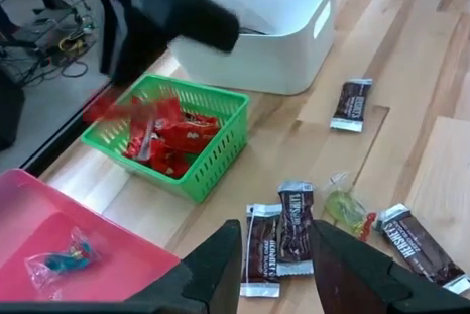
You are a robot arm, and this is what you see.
Find which of the green basket at (215, 143) and the white bin at (274, 53) is closer to the robot's fingertips. Of the white bin at (274, 53) and the green basket at (215, 143), the fingertips are closer to the green basket.
